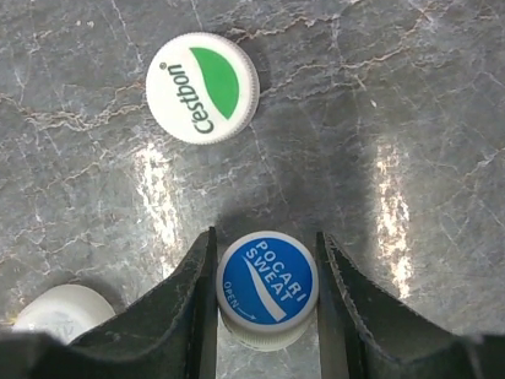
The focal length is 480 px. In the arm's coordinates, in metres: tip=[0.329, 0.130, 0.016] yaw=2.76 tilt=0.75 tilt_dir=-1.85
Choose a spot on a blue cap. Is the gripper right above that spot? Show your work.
Blue cap: at (266, 279)
Where the gripper would land: (272, 245)
Offset right in the picture ≈ 0.001 m
Offset up in the picture ≈ -0.002 m
Picture right, in the arm's axes = (cos(yaw), sin(yaw)) = (cos(2.76), sin(2.76)) = (-0.928, 0.372)
Picture up, in the arm's axes = (-sin(yaw), cos(yaw)) = (-0.372, -0.928)
Move = offset right · picture right + offset up · picture up = 0.001 · (-0.928, 0.372) + (-0.002) · (-0.372, -0.928) = (0.000, 0.002) m
Target = tip + move = (0.329, 0.130) + (0.000, 0.002) = (0.329, 0.132) m
Length of the move = √(0.000² + 0.002²) = 0.002 m
Lined up (within 0.02 m)? 0.002 < 0.02, so yes
